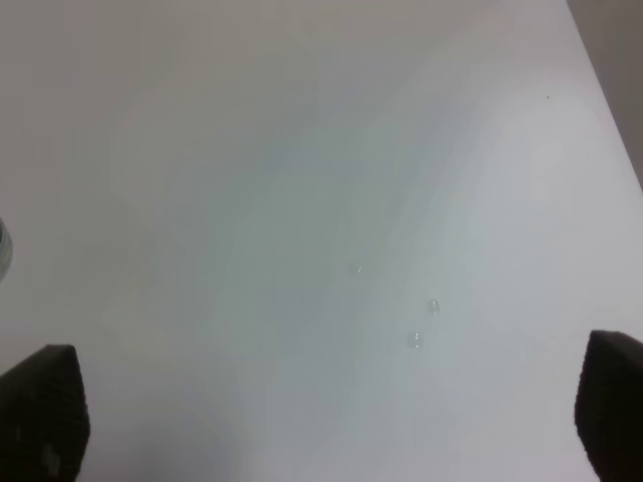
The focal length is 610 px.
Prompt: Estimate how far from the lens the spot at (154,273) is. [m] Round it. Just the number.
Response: 0.38

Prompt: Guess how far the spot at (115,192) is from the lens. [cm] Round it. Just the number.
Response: 41

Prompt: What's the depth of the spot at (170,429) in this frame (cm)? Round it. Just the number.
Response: 32

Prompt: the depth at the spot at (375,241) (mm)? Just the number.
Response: 397

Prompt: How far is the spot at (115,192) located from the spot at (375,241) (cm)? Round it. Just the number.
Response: 18

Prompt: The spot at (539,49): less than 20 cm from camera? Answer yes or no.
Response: No.

